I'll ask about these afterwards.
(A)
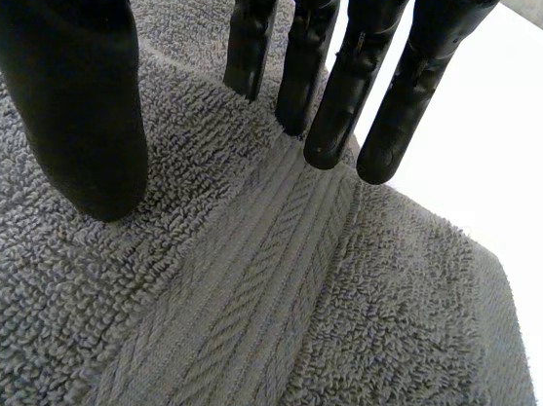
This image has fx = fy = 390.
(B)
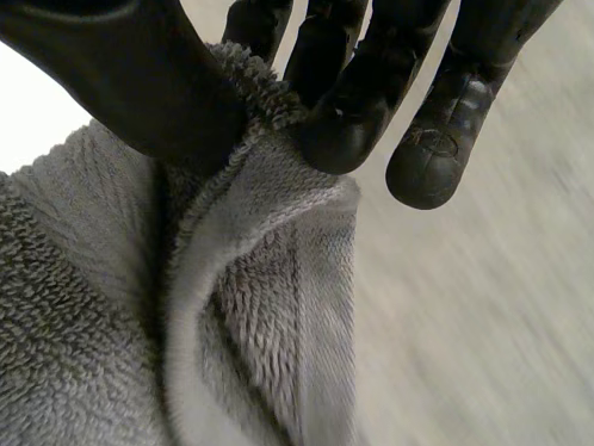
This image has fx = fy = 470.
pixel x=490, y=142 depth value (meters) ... 0.545
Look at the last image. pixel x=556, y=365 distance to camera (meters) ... 0.521
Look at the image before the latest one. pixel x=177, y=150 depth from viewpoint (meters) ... 0.132
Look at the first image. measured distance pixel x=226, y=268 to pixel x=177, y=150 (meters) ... 0.048
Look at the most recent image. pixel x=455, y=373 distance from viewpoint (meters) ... 0.549
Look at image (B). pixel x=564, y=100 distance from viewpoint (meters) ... 0.525
